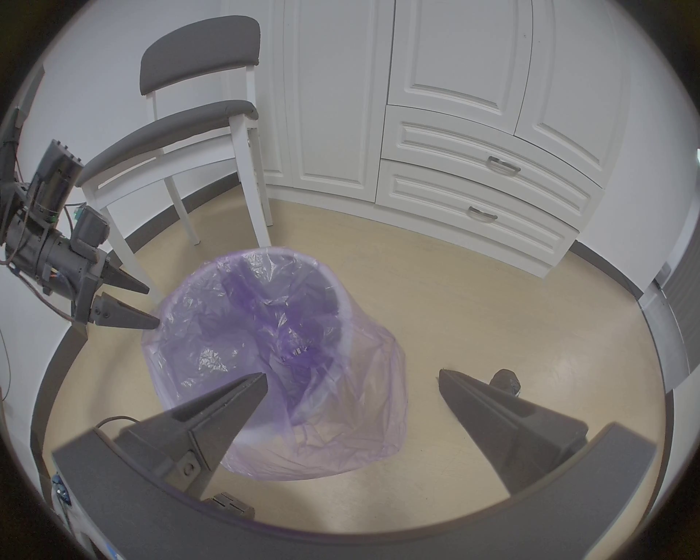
The range from the camera to pixel (498,345) is 40.9 cm.
Pixel (316,214) lies at roughly 81.1 cm from the camera.
The camera is separated from pixel (176,298) by 19.0 cm.
